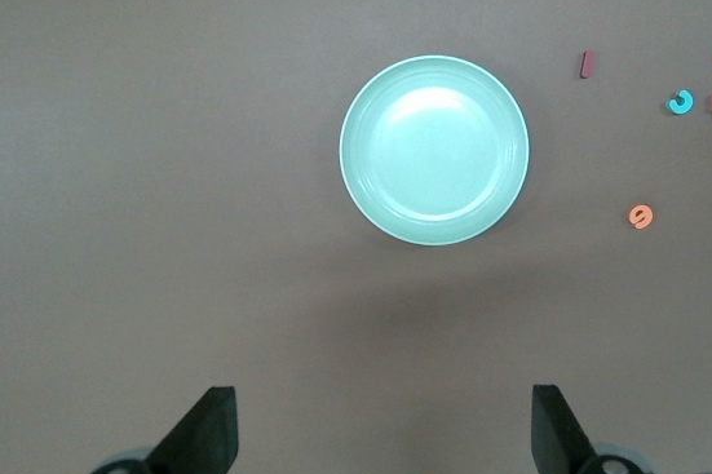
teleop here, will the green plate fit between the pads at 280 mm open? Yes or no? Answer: yes
